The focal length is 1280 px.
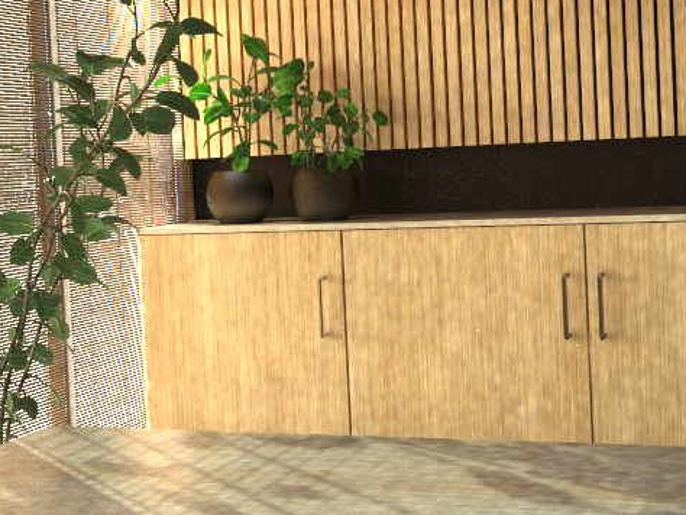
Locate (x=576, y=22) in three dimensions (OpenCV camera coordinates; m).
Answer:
(1.23, -1.24, 6.72)

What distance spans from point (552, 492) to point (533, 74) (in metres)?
4.52

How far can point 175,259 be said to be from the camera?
690 cm

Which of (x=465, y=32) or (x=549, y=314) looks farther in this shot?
(x=465, y=32)

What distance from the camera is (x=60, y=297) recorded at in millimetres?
5605

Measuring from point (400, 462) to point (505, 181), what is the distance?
4362mm

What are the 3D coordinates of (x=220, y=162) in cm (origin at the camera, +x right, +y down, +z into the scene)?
(-73, -57, 765)

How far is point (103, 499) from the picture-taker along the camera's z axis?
8.75 feet

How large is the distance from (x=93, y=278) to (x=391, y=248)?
1712 millimetres

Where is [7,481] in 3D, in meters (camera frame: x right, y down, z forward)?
(-0.74, 0.49, 2.86)

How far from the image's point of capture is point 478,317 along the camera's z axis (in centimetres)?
637

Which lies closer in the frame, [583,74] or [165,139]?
[583,74]

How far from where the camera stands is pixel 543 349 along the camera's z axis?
627 cm

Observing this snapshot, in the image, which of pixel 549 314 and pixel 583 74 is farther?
pixel 583 74

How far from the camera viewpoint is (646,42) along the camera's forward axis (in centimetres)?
656

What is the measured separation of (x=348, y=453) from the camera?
298cm

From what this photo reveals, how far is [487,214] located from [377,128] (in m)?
0.84

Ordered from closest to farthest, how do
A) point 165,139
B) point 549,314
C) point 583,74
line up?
point 549,314 → point 583,74 → point 165,139

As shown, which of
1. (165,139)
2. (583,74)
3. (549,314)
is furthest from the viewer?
(165,139)

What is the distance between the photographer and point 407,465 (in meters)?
2.85

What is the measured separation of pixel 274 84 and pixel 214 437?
398 cm

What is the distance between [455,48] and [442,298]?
1.42 metres

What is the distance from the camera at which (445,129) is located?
274 inches
